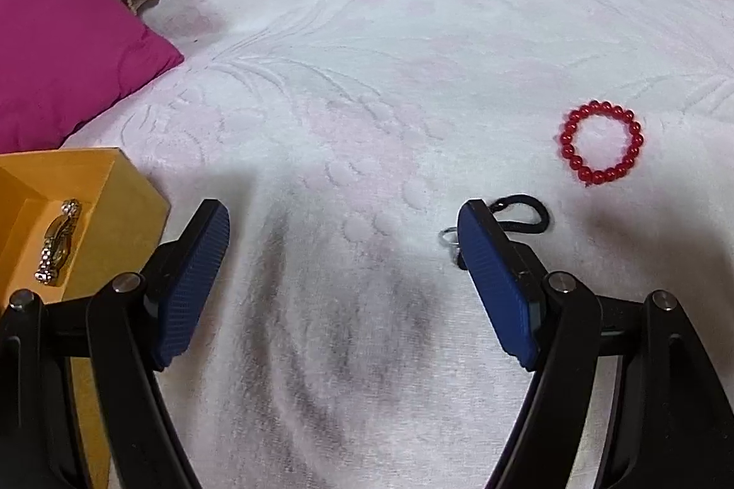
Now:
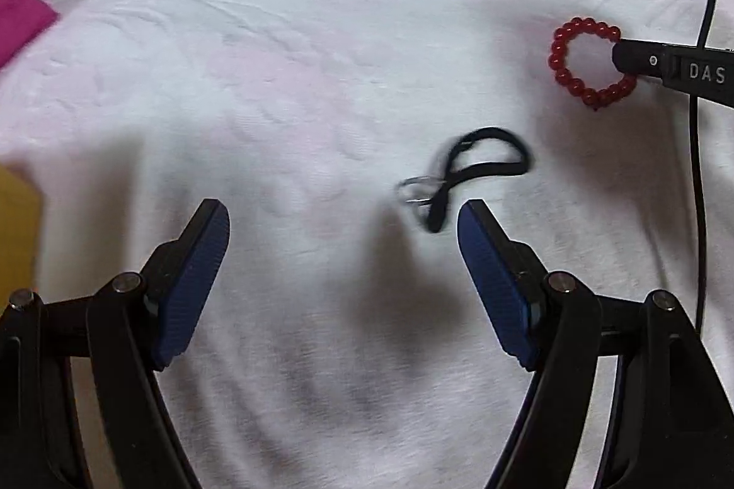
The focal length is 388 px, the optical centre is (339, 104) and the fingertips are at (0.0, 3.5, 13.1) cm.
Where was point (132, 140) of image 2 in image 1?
[247, 173]
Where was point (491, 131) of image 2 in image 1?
[520, 197]
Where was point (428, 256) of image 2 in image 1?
[457, 286]
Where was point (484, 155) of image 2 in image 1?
[513, 216]
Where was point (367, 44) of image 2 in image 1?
[436, 119]
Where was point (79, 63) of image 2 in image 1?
[203, 104]
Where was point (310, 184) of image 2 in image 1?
[377, 222]
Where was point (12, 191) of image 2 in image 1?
[149, 197]
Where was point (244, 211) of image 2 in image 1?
[325, 235]
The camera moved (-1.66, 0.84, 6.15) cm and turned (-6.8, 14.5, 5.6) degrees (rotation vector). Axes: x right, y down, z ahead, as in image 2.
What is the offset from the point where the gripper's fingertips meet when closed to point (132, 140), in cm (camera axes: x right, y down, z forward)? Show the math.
Same point in image 1: (247, 173)
Lens distortion: too large to triangulate
Depth by eye: about 18.0 cm
Right of the camera: about -10.7 cm
Down from the camera: about 1.8 cm
From the fingertips = (right, down, depth) - fingertips = (-10.7, 1.8, 18.0) - (0.0, 3.5, 13.1) = (-10.7, -1.7, 4.9) cm
If I closed now, would that point be between the fingertips? no
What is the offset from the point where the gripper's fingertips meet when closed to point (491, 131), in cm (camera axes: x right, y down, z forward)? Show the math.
Same point in image 1: (520, 197)
Lens distortion: too large to triangulate
Depth by eye: about 17.4 cm
Right of the camera: about 7.2 cm
Down from the camera: about 1.3 cm
From the fingertips = (right, down, depth) - fingertips = (7.2, 1.3, 17.4) - (0.0, 3.5, 13.1) = (7.2, -2.2, 4.3) cm
If I closed now, would that point be between the fingertips? no
